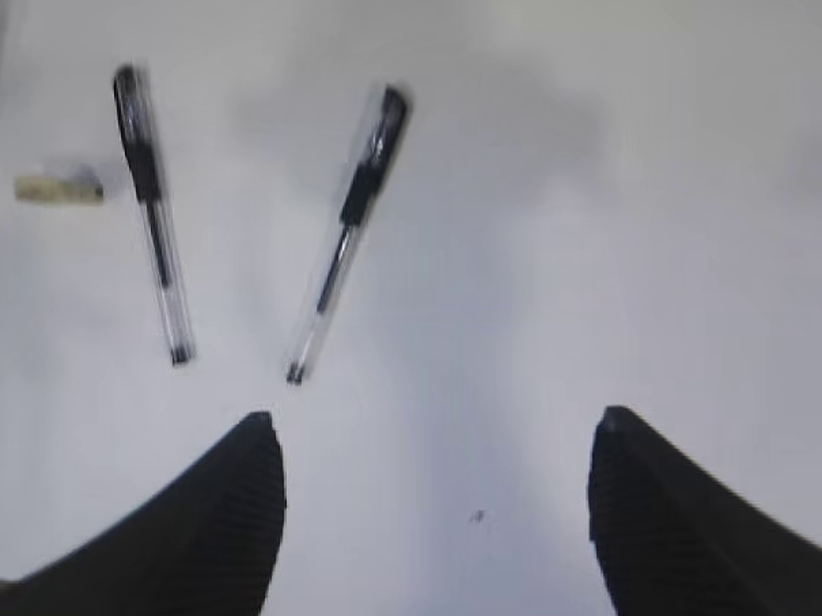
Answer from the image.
The axial distance from the jaws to the pen at (370, 175) is 19.8cm.
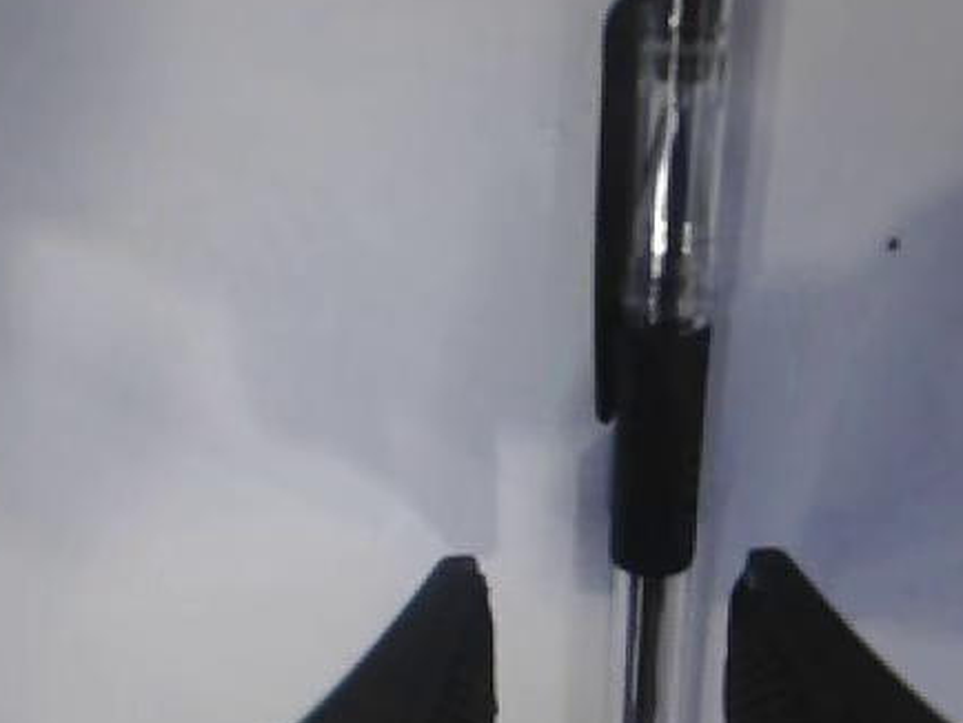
The axial distance from the jaws to the pen at (664, 32) is 1.0cm.
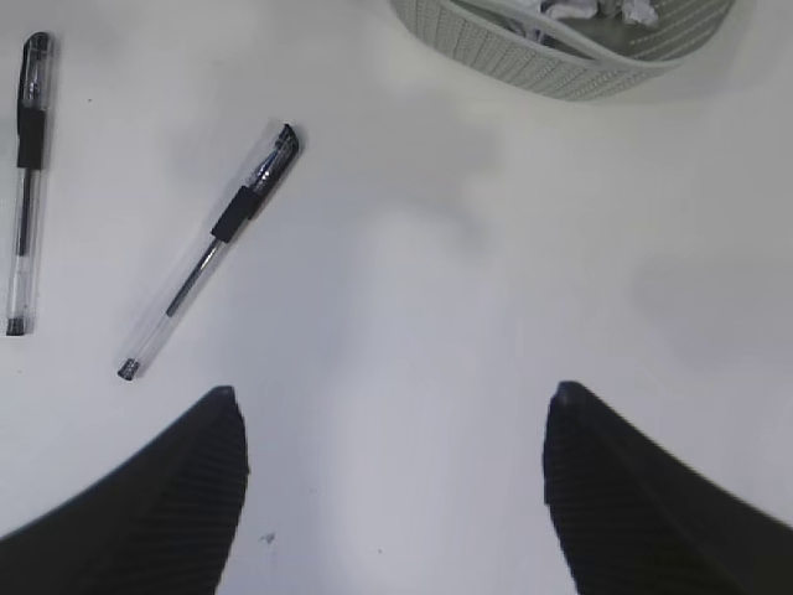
The axial distance from the jaws to the pen at (260, 185) is 20.0cm.
